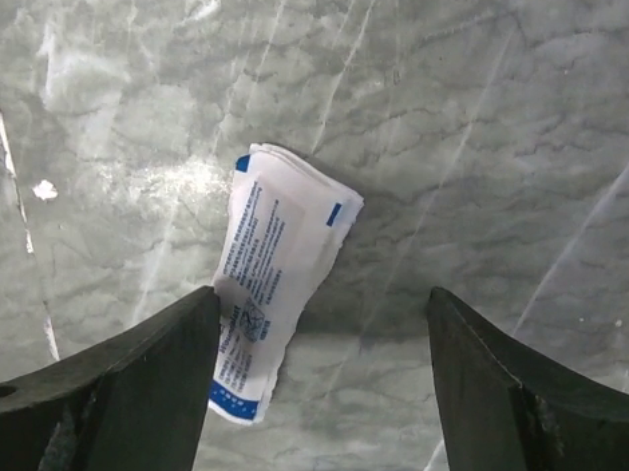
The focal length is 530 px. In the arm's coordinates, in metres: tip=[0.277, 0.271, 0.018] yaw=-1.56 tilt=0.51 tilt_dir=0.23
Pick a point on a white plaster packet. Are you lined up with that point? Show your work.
White plaster packet: at (292, 216)
Spot straight below the gripper: (325, 293)
Offset right in the image ~ -0.008 m
Offset up in the image ~ 0.025 m
Image right, in the arm's axes = (cos(yaw), sin(yaw)) = (cos(-1.56), sin(-1.56)) = (0.011, -1.000)
Image up, in the arm's axes = (-sin(yaw), cos(yaw)) = (1.000, 0.011)
Move = offset right * image right + offset up * image up = -0.008 * (0.011, -1.000) + 0.025 * (1.000, 0.011) = (0.025, 0.008) m
Target = tip + move = (0.277, 0.271) + (0.025, 0.008) = (0.302, 0.279) m
Length of the move = sqrt(0.025**2 + 0.008**2) = 0.026 m
Lined up (within 0.02 m)? 0.026 >= 0.02, so no
